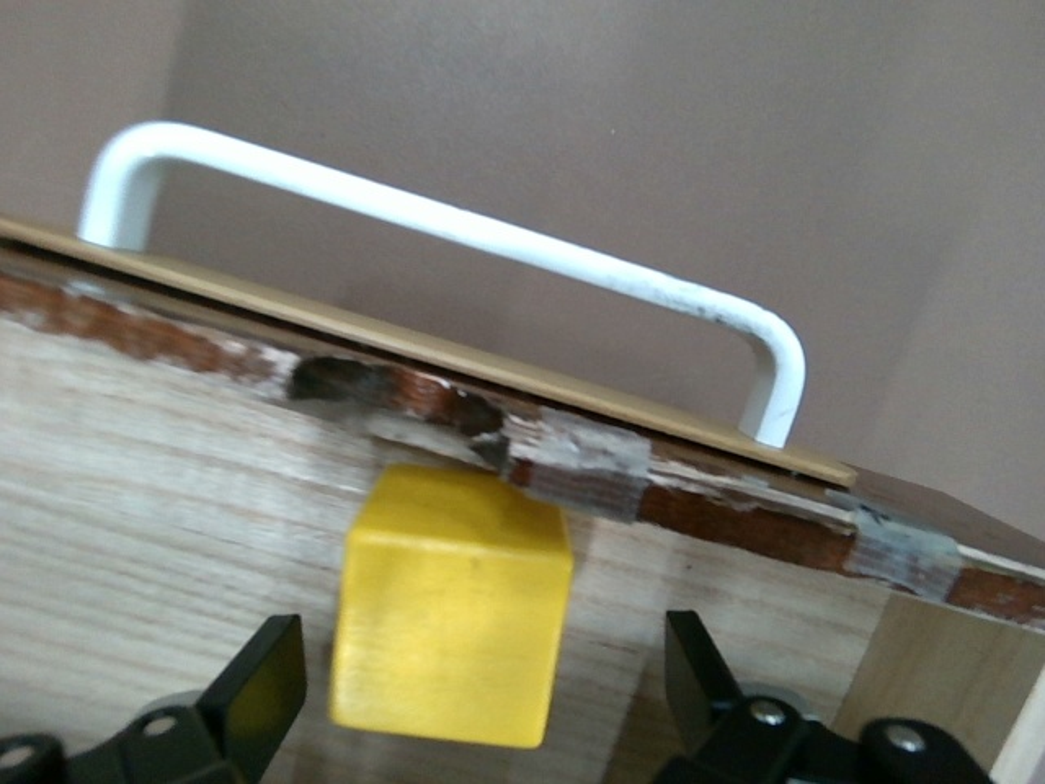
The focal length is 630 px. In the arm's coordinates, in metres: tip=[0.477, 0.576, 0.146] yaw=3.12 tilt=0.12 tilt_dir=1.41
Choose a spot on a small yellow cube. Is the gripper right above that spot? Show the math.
Small yellow cube: pixel (449, 603)
Where the gripper would land: (484, 624)
Offset right in the image ≈ -0.005 m
Offset up in the image ≈ 0.022 m
Image right, in the arm's axes = (cos(yaw), sin(yaw)) = (cos(3.12), sin(3.12)) = (-1.000, 0.022)
Image up, in the arm's axes = (-sin(yaw), cos(yaw)) = (-0.022, -1.000)
Move = offset right × image right + offset up × image up = -0.005 × (-1.000, 0.022) + 0.022 × (-0.022, -1.000) = (0.005, -0.022) m
New position = tip + move = (0.477, 0.576) + (0.005, -0.022) = (0.482, 0.554) m
Length of the move = √(0.005² + (-0.022)²) = 0.023 m
Lined up (within 0.02 m)? 0.023 ≥ 0.02, so no
